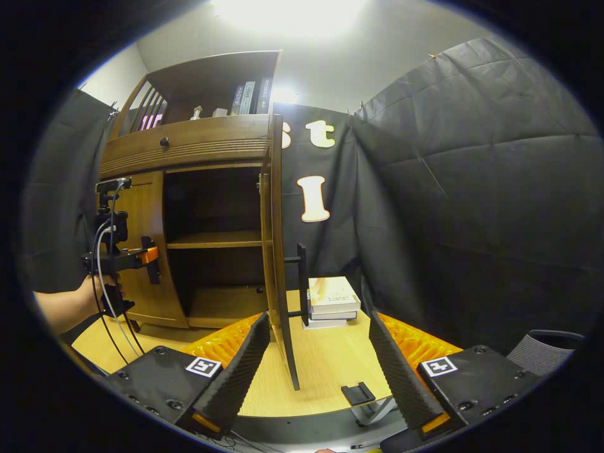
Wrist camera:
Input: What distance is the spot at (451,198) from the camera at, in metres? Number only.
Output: 0.560
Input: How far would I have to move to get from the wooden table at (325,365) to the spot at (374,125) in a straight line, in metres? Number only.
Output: 1.336
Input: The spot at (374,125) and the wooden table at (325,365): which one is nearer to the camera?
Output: wooden table at (325,365)
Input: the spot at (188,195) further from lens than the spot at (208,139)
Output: yes
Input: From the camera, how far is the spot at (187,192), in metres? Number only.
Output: 0.766
